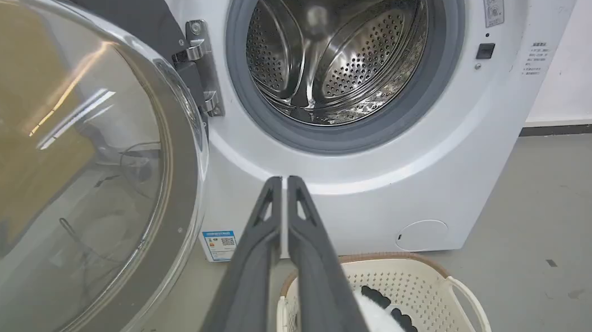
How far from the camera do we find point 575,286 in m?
0.58

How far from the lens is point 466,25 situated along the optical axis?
0.38m

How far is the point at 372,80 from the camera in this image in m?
0.78

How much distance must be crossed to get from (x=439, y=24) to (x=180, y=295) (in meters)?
0.72

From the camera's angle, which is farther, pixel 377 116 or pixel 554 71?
pixel 554 71

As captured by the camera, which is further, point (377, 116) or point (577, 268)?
point (577, 268)

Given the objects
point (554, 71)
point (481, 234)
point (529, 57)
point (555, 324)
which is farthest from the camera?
point (554, 71)

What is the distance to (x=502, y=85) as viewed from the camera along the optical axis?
412 millimetres

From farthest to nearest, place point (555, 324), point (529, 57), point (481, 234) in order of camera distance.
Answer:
point (481, 234), point (555, 324), point (529, 57)

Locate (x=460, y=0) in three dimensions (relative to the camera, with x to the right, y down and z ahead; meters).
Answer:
(0.215, -0.218, 0.354)

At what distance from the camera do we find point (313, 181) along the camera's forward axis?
1.732 feet

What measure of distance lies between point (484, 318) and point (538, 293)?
1.075 feet

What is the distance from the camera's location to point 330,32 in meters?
0.73

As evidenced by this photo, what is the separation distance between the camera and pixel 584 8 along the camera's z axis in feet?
2.62

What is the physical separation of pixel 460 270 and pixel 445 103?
420mm

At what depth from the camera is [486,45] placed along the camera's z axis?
391mm

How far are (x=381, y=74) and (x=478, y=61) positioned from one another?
0.36m

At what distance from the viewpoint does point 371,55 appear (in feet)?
2.50

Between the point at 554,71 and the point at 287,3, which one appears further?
the point at 554,71

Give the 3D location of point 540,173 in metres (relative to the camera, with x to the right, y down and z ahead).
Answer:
(0.808, 0.024, 0.892)

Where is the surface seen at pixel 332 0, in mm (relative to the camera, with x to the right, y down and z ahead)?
(90, -415, 683)

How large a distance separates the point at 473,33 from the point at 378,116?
18.0 centimetres

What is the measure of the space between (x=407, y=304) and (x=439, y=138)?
33.7cm
